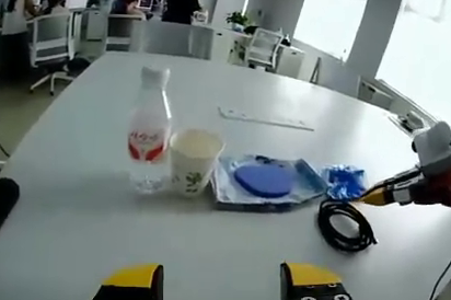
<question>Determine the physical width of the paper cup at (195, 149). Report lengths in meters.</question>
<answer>Roughly 0.057 m</answer>
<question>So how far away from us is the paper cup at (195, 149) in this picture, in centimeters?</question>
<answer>Roughly 30.5 cm</answer>
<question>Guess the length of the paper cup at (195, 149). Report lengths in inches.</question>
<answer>Roughly 3.6 in</answer>
